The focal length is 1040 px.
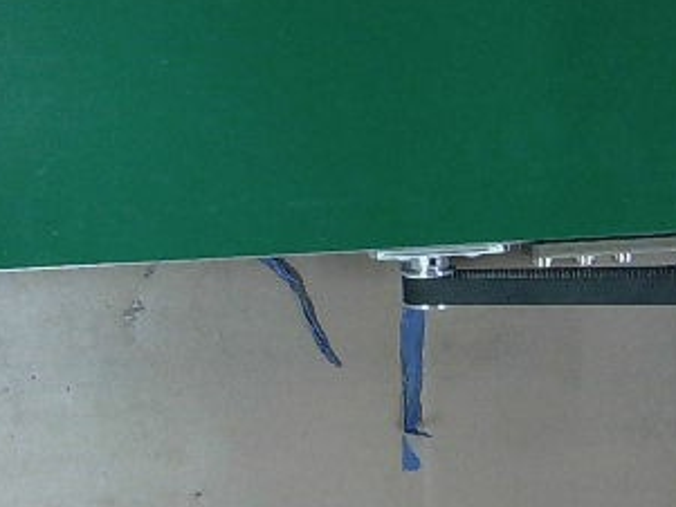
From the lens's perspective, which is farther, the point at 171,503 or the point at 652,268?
the point at 171,503

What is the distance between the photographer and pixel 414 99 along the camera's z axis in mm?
361

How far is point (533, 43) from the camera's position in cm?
36.0

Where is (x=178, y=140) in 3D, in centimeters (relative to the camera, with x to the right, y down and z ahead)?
(-5.5, -3.9, 35.9)

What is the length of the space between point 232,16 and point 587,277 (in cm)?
15.5

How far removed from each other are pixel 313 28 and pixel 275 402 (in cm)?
17.0

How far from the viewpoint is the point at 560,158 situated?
0.365 metres

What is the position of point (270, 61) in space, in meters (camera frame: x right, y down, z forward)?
(-0.023, -0.066, 0.358)

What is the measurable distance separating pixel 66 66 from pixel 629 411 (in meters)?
0.273

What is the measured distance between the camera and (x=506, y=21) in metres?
0.359

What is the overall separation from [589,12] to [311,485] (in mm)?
227

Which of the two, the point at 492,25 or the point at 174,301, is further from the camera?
the point at 174,301

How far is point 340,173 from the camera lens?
36.3 cm

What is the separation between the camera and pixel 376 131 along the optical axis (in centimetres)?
36.2

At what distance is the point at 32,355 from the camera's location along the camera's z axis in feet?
1.449

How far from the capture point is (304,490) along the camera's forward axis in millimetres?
454

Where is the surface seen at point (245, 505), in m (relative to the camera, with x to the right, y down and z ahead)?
(-0.040, 0.109, 0.454)

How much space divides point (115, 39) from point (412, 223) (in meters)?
0.121

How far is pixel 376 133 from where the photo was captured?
0.362 meters

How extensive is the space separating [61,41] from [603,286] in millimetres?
208
